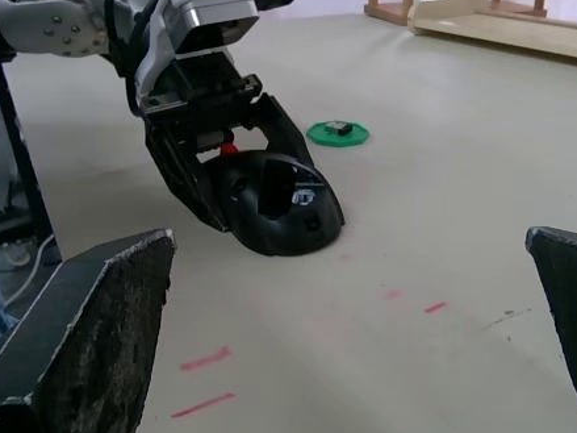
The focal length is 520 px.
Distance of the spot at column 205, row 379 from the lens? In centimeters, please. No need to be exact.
It's 19cm away.
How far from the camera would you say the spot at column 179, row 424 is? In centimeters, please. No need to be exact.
It's roughly 17cm from the lens.
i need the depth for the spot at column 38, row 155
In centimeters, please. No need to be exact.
I'd estimate 37cm.
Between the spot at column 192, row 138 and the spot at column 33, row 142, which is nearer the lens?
The spot at column 192, row 138 is in front.
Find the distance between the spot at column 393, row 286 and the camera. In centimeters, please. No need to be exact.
Somewhere near 24cm.
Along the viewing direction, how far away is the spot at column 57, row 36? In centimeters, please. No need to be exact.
The spot at column 57, row 36 sits about 33cm away.
